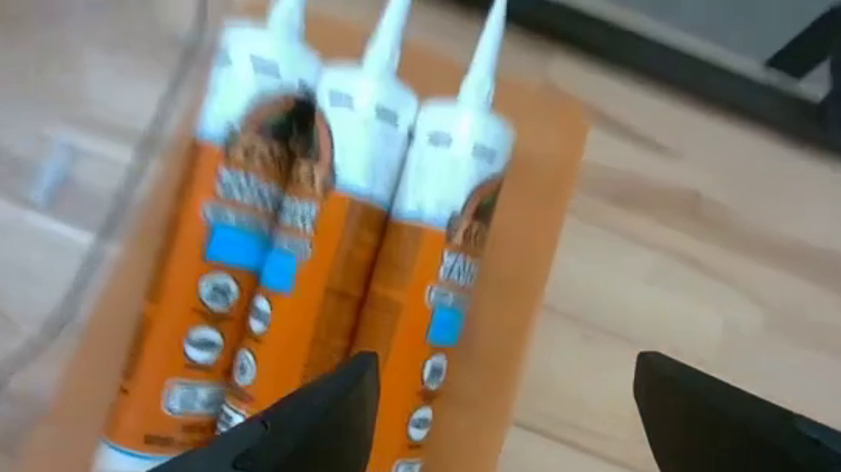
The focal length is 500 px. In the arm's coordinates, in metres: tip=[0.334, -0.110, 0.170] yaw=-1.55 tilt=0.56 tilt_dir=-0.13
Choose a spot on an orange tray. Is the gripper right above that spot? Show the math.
Orange tray: pixel (549, 187)
Where the gripper would land: (453, 366)
Offset right in the picture ≈ 0.054 m
Offset up in the picture ≈ 0.098 m
Picture right, in the arm's axes = (cos(yaw), sin(yaw)) = (cos(-1.55), sin(-1.55)) = (0.021, -1.000)
Picture up, in the arm's axes = (-sin(yaw), cos(yaw)) = (1.000, 0.021)
Move = offset right · picture right + offset up · picture up = 0.054 · (0.021, -1.000) + 0.098 · (1.000, 0.021) = (0.099, -0.052) m
Target = tip + move = (0.334, -0.110) + (0.099, -0.052) = (0.433, -0.162) m
Length of the move = √(0.099² + (-0.052)²) = 0.112 m
Lined up (within 0.02 m)? 0.112 ≥ 0.02, so no
